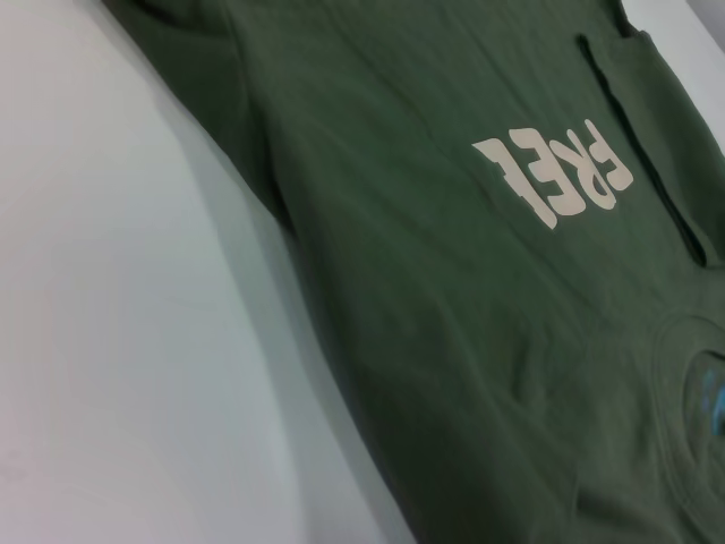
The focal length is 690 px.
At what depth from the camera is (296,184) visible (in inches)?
8.52

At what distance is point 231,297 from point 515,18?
313 mm

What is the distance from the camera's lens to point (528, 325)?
274 mm

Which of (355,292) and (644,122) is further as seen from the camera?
(644,122)

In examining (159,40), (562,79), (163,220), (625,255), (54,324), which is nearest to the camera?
(54,324)

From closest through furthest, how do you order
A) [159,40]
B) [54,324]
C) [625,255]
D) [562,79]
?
[54,324] < [159,40] < [625,255] < [562,79]

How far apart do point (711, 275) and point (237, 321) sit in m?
0.334

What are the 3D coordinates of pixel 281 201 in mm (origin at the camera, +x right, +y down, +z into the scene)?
(-24, -25, 228)

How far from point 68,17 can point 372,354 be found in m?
0.138

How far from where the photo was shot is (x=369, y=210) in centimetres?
23.7

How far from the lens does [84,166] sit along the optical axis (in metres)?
0.190

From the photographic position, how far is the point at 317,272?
0.688ft

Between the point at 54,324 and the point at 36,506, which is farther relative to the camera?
the point at 54,324

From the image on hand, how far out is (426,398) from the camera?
0.202 meters

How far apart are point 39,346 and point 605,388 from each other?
22.0 cm

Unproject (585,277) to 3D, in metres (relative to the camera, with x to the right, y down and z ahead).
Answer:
(0.107, 0.000, 0.323)

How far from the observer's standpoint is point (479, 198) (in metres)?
0.300

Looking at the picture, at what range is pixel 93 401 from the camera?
0.160 metres

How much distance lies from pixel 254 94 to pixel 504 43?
22.3 centimetres

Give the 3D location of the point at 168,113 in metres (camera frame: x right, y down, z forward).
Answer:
(-0.059, -0.051, 0.218)

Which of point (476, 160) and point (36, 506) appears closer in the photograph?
point (36, 506)

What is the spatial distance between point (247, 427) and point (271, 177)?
8.6 centimetres

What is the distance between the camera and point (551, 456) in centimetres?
24.1
